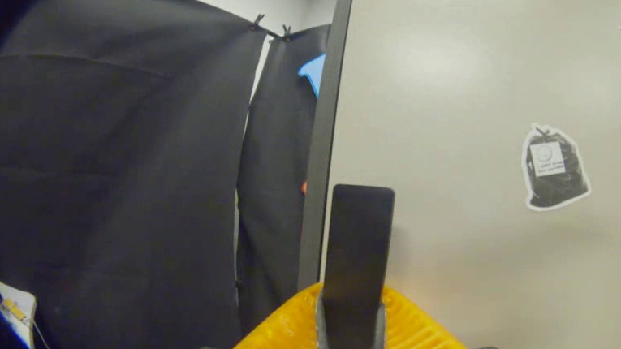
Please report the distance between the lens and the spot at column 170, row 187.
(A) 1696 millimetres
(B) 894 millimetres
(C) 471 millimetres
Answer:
C
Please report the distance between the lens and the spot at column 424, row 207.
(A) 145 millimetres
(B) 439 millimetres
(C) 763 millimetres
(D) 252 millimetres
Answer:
A
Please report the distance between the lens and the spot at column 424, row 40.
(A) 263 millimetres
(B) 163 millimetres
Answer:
B
